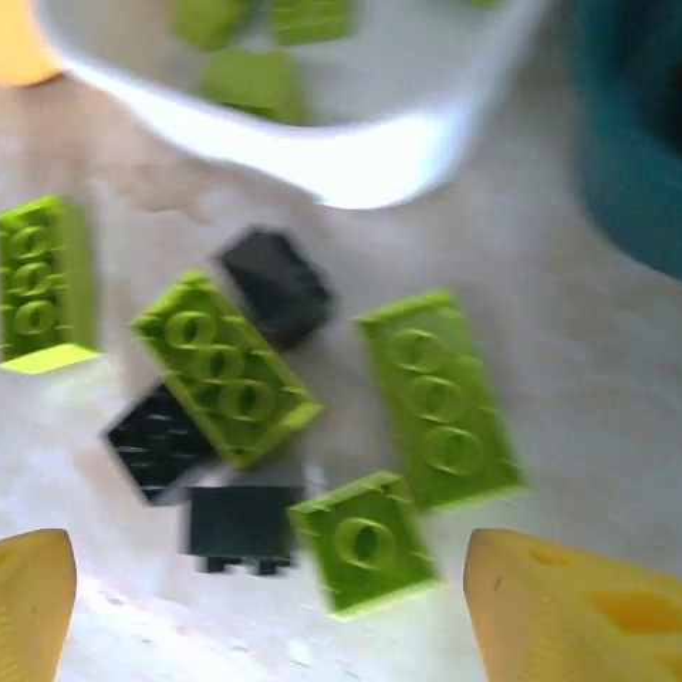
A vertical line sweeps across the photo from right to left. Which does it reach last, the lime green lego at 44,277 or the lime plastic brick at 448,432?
the lime green lego
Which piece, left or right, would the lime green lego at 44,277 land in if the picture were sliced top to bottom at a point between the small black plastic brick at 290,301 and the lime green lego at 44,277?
left
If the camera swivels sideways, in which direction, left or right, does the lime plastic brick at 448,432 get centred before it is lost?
right
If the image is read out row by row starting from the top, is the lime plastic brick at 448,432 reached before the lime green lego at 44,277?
no
